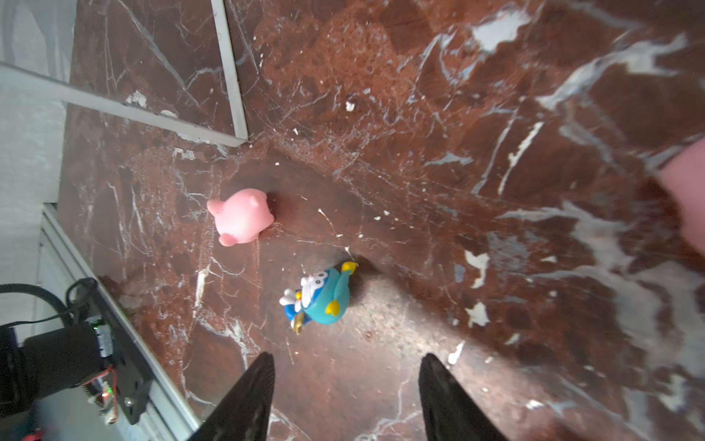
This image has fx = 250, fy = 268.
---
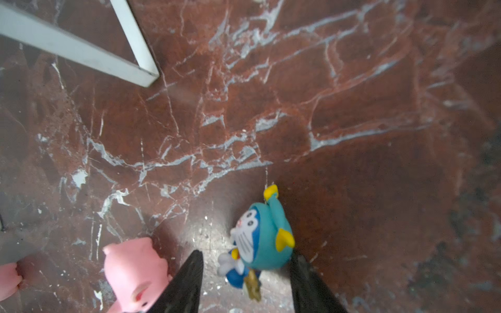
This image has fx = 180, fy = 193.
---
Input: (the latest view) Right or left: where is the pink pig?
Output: Left
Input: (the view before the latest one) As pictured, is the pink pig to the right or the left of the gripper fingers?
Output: Left
